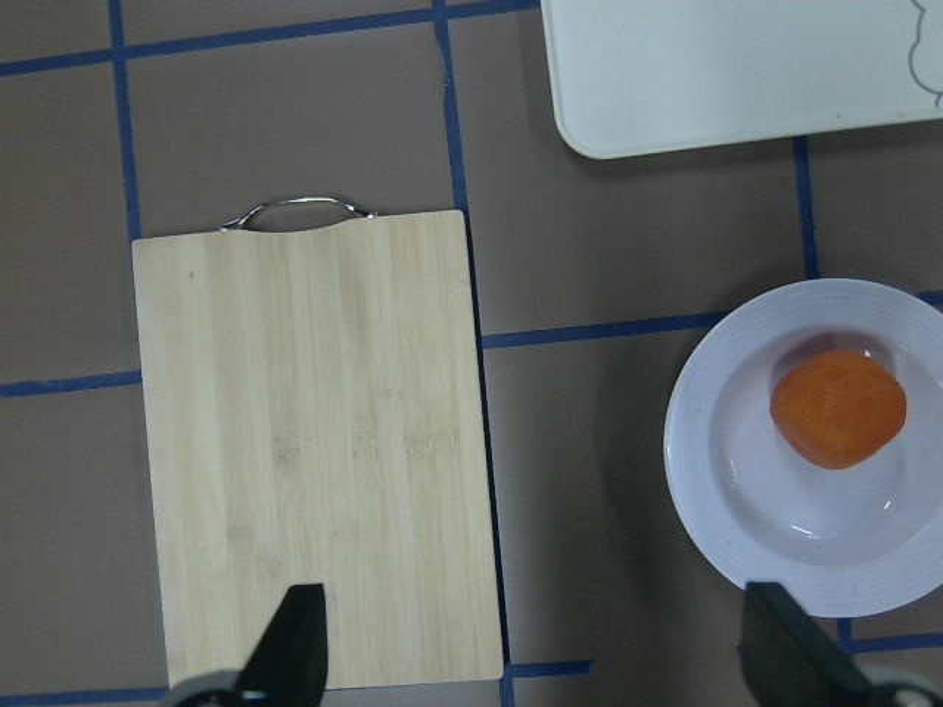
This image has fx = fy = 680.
The orange at (836, 405): how wide? Write numbers in words.
Seven centimetres.
